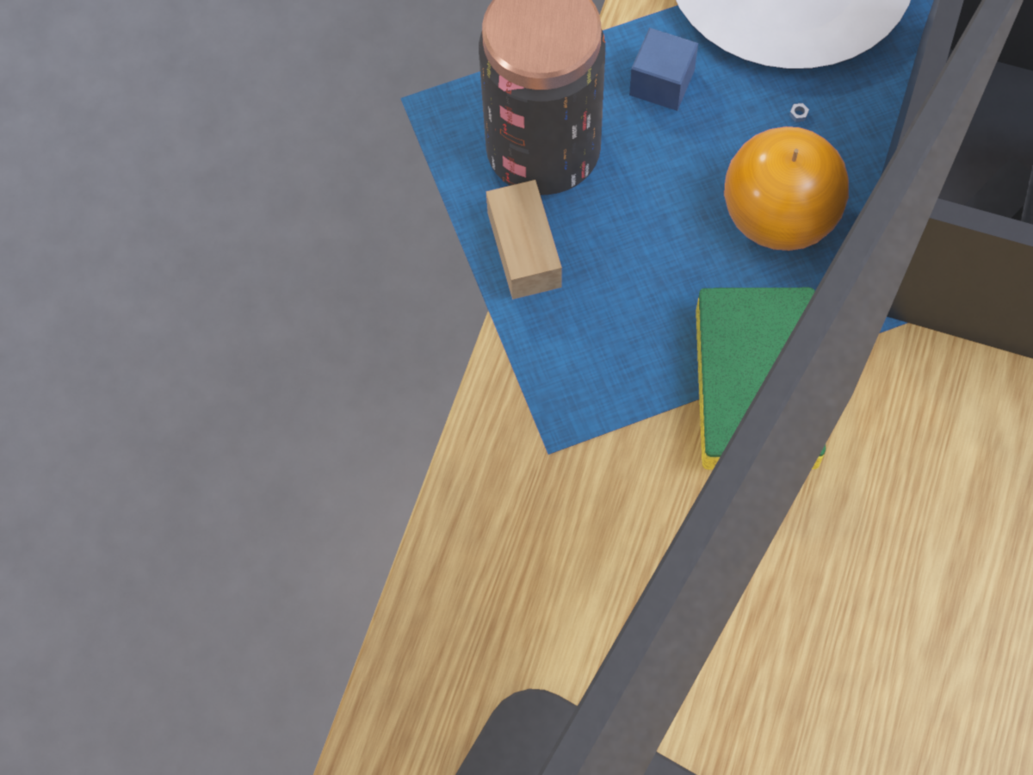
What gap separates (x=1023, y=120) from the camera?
1010 mm

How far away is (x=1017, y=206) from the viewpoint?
97.3cm

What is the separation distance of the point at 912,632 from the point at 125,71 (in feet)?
4.681

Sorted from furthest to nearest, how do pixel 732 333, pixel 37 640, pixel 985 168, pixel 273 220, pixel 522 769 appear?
pixel 273 220
pixel 37 640
pixel 985 168
pixel 732 333
pixel 522 769

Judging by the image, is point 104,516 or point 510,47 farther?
point 104,516

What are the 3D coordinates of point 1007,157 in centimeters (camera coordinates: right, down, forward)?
(29.4, -13.8, 100.1)

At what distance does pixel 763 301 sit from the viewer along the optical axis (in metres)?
0.941

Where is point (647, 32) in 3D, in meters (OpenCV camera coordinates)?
(0.079, -0.214, 1.007)

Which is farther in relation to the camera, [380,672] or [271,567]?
[271,567]

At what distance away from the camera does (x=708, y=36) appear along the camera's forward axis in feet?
3.359

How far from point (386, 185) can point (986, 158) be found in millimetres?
1062

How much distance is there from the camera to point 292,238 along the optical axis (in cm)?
194.1

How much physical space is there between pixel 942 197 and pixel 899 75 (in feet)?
0.292

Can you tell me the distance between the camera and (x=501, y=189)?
0.974 meters

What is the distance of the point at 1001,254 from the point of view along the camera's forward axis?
2.833ft

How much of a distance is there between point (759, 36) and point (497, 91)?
0.208 meters

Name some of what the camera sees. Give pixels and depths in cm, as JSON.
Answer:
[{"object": "nut", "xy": [801, 108], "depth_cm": 101.7}, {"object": "block", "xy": [523, 239], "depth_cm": 96.1}]

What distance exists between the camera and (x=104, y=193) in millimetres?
1970
